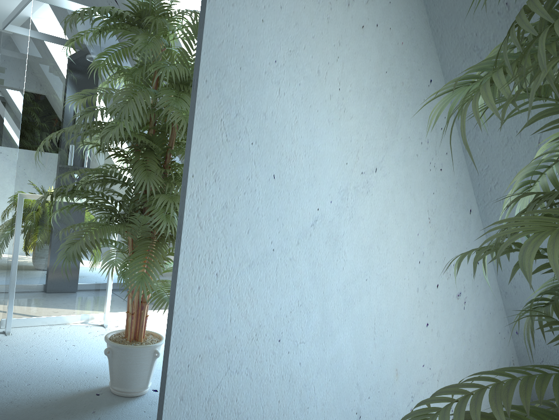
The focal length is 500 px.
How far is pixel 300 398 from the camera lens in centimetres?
167

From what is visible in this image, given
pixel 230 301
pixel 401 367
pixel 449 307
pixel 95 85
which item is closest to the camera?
pixel 95 85

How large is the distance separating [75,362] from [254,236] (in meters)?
0.58

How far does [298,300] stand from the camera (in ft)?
5.34

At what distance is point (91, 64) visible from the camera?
3.86 ft

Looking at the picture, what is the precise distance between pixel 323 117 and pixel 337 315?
677mm

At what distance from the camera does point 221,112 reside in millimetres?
1388

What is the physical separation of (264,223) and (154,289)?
1.26ft

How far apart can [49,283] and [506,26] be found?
163cm

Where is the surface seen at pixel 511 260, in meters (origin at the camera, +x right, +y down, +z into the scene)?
(1.05, 0.23, 2.27)

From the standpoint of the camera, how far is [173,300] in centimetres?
136

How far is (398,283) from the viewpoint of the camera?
194 centimetres

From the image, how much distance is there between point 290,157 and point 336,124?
0.23 metres

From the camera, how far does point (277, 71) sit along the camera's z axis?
1.49 m

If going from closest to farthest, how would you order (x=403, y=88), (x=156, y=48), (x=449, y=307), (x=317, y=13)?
1. (x=156, y=48)
2. (x=317, y=13)
3. (x=403, y=88)
4. (x=449, y=307)

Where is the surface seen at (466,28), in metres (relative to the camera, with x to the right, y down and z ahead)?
(0.68, -0.66, 1.82)

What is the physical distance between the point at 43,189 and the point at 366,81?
1.10 m

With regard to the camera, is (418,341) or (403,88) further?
(418,341)

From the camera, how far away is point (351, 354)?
181cm

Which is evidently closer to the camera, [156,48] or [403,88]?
[156,48]

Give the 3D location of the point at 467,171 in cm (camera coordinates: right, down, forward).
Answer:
(81, -16, 216)

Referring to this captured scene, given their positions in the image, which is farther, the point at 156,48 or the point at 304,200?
the point at 304,200

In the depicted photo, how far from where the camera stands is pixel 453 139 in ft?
6.80
